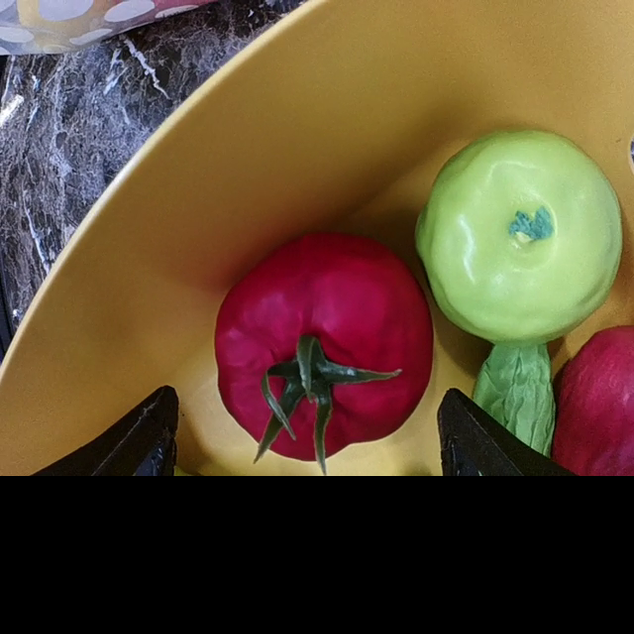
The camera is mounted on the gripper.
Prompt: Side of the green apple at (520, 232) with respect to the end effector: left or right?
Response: Right.

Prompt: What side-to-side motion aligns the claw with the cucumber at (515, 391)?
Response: 7.7 cm to the right.

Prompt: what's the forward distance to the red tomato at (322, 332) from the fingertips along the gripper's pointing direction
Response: 0.9 cm.

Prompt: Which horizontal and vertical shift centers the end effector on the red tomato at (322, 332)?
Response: 0.4 cm to the right; 2.5 cm up.

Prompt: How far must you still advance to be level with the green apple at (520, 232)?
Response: 0.9 cm.

